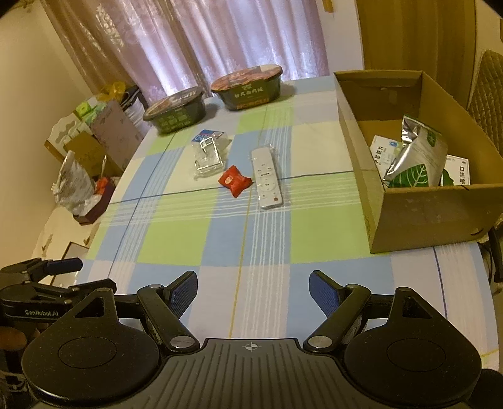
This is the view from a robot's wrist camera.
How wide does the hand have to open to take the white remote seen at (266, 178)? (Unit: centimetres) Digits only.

4.0

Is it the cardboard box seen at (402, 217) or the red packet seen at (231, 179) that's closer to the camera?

cardboard box

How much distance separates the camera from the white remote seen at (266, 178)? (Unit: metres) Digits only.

0.424

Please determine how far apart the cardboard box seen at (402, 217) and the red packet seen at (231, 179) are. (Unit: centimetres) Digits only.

31.1

